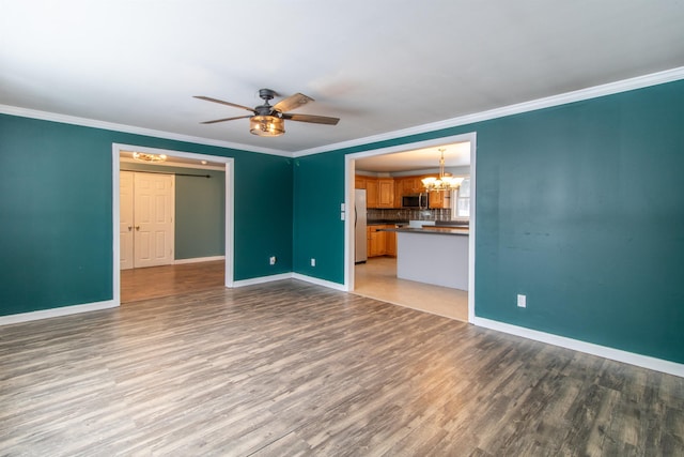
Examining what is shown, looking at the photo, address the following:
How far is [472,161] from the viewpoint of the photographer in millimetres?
3850

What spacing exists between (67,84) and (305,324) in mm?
3239

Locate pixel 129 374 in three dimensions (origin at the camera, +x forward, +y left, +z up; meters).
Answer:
(2.60, 1.67, -1.15)

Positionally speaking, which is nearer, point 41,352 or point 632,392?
point 632,392

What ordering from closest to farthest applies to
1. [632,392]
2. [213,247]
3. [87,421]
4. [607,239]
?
[87,421] → [632,392] → [607,239] → [213,247]

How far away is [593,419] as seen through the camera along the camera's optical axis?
6.82ft

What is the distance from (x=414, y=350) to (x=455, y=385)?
65cm

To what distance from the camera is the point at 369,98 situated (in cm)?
326

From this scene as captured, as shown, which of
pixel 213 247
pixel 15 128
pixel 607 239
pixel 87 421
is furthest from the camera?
pixel 213 247

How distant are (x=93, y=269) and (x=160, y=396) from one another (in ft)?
9.28

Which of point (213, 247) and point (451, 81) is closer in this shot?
point (451, 81)

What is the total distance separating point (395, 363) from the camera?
2.83m

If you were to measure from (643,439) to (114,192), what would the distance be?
5.62 m

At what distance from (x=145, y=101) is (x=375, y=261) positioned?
6283 millimetres

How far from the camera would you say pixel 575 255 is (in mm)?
3129

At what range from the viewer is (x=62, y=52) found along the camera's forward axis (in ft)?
7.73

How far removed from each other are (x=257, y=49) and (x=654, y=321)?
380 cm

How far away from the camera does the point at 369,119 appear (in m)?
3.97

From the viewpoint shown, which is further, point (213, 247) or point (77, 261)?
point (213, 247)

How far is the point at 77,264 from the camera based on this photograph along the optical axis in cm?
414

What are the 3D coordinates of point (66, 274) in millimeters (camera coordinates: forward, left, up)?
(4070, 3396, -567)

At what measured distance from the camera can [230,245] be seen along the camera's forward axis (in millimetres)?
5555

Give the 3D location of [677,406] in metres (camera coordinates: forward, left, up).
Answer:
(2.21, -2.24, -1.19)
